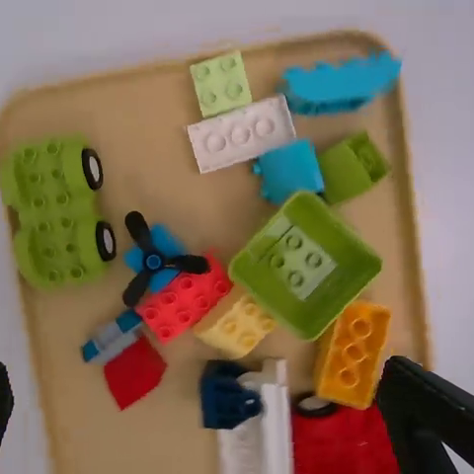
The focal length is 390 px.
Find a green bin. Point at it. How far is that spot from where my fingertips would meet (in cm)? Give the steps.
Where the fingertips would meet: pixel (196, 380), depth: about 9.5 cm
Green bin: pixel (272, 297), depth: about 23.1 cm
Ahead = object depth - fingertip depth = 23.1 - 9.5 = 13.6 cm
Right of the fingertips: about 4.6 cm
Down from the fingertips: about 0.0 cm
Total distance = sqrt(ahead^2 + right^2 + down^2) = sqrt(13.6^2 + 4.6^2 + 0.0^2) = 14.4 cm
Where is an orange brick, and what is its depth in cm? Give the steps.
Location: (353, 353)
Edges: (339, 403), (361, 300)
Size in pixels = sqrt((361 - 339)^2 + (403 - 300)^2) = 105 px
Physical size: about 6.6 cm
Distance = focal length * physical size / size in pixels = 390 * 6.6 / 105 = 24.5 cm
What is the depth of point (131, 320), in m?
0.262
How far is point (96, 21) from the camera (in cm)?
26.5
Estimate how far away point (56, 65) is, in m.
0.271
